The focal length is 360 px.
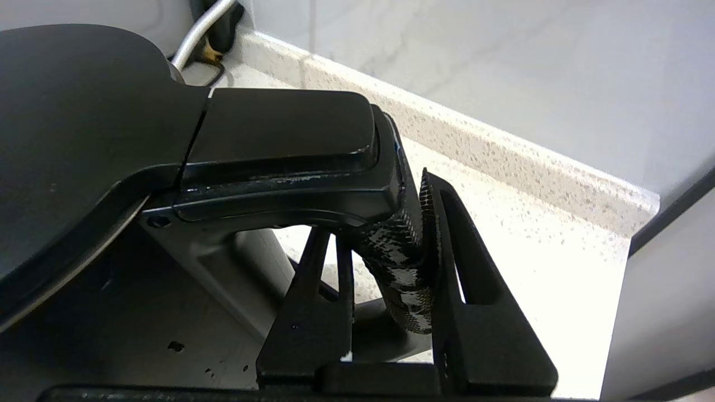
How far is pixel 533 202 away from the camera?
33.4 cm

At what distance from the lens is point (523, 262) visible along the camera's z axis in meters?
0.289

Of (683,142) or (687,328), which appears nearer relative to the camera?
(683,142)

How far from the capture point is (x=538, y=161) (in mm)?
335

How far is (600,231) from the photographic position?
31.7cm

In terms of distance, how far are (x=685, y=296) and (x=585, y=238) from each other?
16.5cm

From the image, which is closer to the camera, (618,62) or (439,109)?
(618,62)

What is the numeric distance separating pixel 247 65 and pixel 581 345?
1.491ft

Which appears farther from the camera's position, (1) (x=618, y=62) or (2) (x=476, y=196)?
(2) (x=476, y=196)

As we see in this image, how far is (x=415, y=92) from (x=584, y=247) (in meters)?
0.216

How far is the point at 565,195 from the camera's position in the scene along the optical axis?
32.9cm

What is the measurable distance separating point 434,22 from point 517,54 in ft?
0.253

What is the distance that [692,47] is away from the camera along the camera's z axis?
240 millimetres

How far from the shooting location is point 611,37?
0.258m

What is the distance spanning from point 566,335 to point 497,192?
137 millimetres

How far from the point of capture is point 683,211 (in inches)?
12.01

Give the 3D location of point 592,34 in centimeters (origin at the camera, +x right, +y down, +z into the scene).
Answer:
(17.4, -12.4, 26.3)

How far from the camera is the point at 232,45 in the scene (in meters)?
0.442

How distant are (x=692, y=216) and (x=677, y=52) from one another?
0.147 meters

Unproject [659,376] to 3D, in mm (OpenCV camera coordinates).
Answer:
(393, 228, 462)

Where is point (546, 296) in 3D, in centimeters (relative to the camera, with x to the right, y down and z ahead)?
(14.3, 7.2, 27.1)
